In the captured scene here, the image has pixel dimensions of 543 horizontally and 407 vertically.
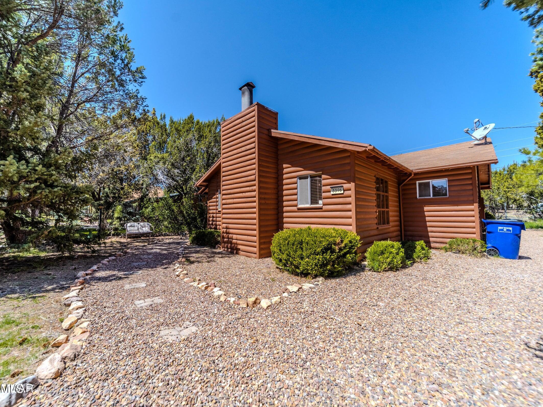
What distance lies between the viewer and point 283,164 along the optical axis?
8414 millimetres

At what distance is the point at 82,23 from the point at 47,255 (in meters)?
9.14

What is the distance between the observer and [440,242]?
9.58 metres

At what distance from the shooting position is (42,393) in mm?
1901

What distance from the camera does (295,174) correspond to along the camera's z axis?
802cm

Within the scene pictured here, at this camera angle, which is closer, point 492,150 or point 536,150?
point 492,150

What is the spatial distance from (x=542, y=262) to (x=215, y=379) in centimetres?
1054

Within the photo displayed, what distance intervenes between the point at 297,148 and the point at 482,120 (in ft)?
37.4

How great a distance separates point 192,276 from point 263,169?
4430 mm

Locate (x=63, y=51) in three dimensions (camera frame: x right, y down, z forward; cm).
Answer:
(-884, -647, 865)

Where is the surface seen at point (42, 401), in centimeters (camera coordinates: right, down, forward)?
(-204, 176, 181)

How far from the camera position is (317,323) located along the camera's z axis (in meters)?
3.35

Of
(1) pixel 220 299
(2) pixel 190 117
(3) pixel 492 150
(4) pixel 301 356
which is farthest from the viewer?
(2) pixel 190 117

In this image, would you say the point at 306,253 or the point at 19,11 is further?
the point at 19,11

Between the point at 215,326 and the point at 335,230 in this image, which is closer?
the point at 215,326

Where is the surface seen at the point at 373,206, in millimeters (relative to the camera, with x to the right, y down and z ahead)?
(3631, 81, 7905)

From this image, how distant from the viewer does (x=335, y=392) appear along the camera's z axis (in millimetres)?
2082

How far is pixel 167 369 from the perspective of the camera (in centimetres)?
226

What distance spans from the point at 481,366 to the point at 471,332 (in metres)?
0.86

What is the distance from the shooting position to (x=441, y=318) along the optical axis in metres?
3.62

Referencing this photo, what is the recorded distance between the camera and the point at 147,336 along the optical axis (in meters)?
2.89

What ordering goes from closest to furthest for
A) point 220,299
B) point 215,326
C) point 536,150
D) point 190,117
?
point 215,326, point 220,299, point 536,150, point 190,117

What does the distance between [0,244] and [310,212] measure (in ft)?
30.6
